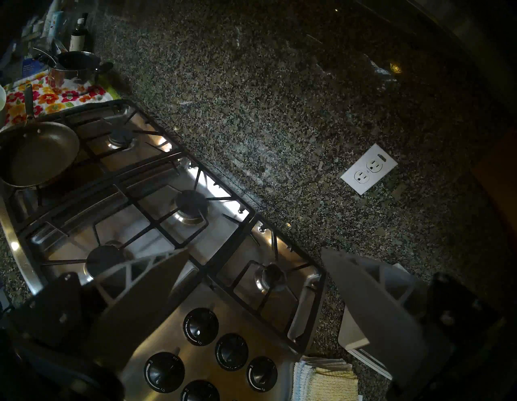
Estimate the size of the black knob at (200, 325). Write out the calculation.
True span ≈ 6.8 cm
Edges: (200, 307), (200, 346)
Span in the image = 346 - 307 = 39 px
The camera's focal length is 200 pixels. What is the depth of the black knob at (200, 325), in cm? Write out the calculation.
Distance = focal length × true span / span in the image = 200 × 6.8 / 39 = 34.9 cm
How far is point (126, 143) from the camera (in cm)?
52.3
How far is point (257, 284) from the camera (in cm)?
46.2
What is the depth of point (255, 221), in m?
0.556
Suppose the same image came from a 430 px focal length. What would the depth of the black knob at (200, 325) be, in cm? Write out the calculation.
Distance = focal length × true span / span in the image = 430 × 6.8 / 39 = 75.0 cm
